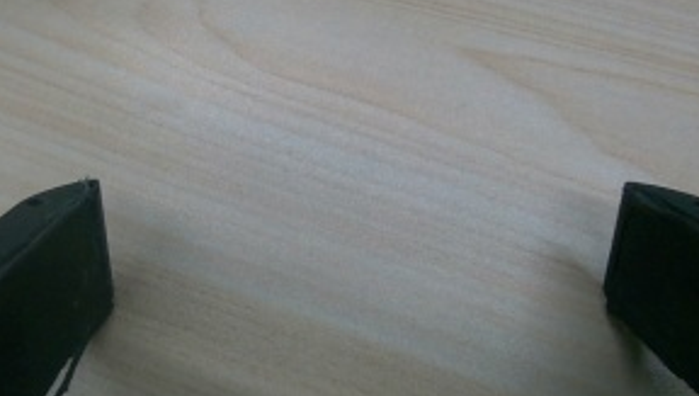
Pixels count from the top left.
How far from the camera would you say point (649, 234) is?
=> 3.2 inches
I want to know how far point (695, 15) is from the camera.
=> 5.2 inches
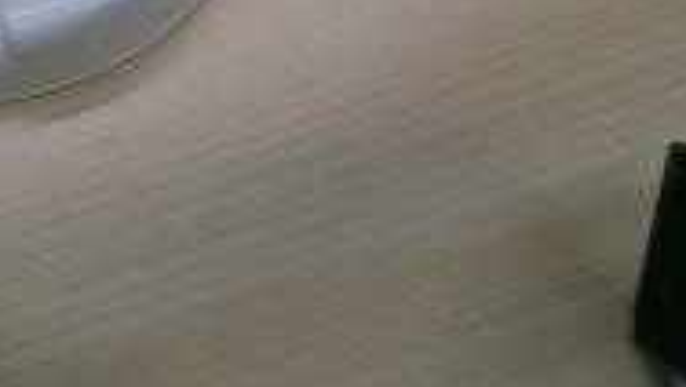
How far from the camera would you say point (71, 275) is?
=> 3.9 inches
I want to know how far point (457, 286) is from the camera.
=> 4.3 inches
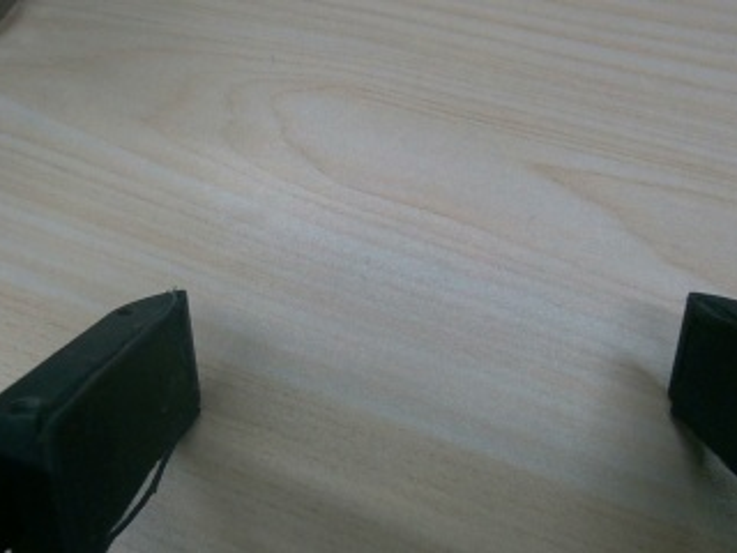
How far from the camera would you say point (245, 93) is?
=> 5.4 inches
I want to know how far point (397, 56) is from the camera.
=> 5.6 inches
